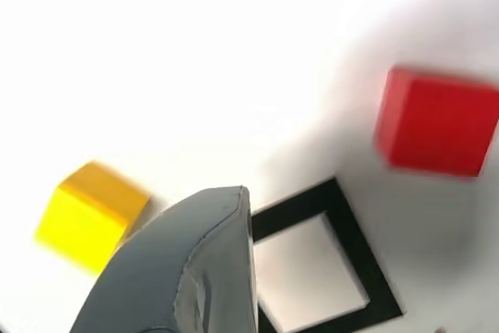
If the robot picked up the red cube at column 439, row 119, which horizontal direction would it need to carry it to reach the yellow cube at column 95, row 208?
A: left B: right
A
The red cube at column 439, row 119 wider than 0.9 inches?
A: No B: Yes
B
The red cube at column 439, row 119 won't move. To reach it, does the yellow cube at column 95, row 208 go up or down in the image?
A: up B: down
A
